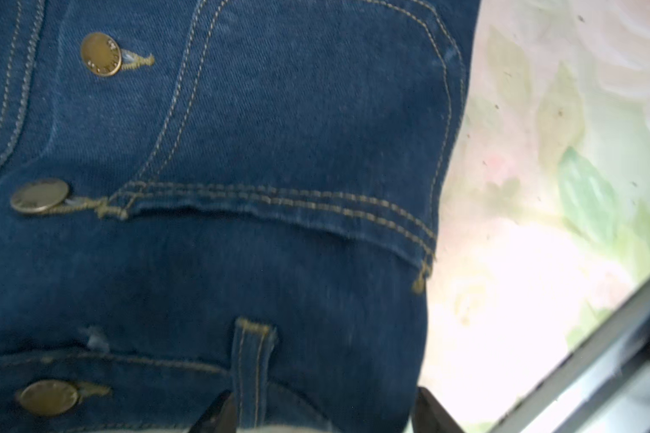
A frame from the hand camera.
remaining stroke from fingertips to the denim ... 25 millimetres
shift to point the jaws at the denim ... left 36 millimetres and up 29 millimetres
